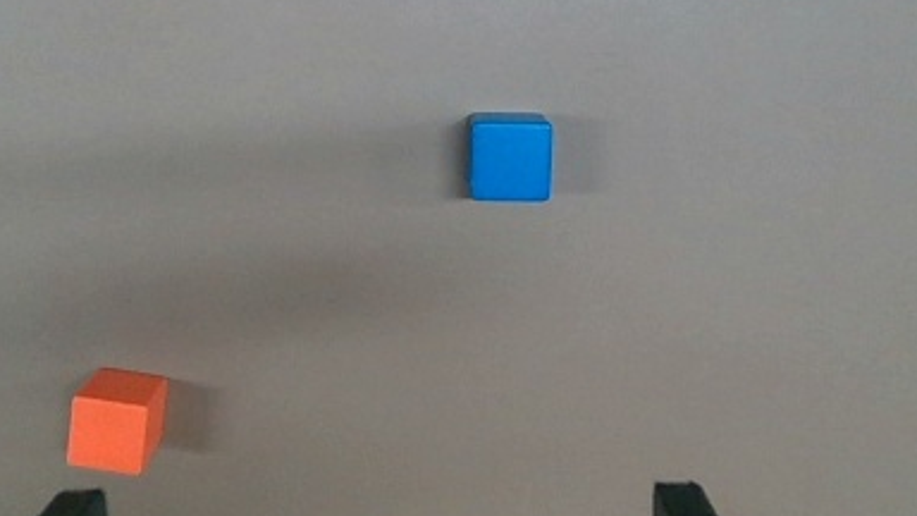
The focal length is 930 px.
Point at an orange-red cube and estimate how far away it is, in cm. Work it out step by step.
Position in the image: (120, 404)
Edge pixels: (109, 471), (124, 370)
Size in pixels = √((124 - 109)² + (471 - 370)²) = 102 px
Real size ≈ 6.7 cm
Depth = focal length · real size / size in pixels = 930 · 6.7 / 102 = 61.1 cm
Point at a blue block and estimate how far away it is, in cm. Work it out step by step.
Position in the image: (509, 146)
Edge pixels: (511, 113), (511, 201)
Size in pixels = 201 - 113 = 88 px
Real size ≈ 5.5 cm
Depth = focal length · real size / size in pixels = 930 · 5.5 / 88 = 58.1 cm
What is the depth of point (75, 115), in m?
0.614
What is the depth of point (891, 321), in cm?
63.9
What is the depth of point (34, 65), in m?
0.608
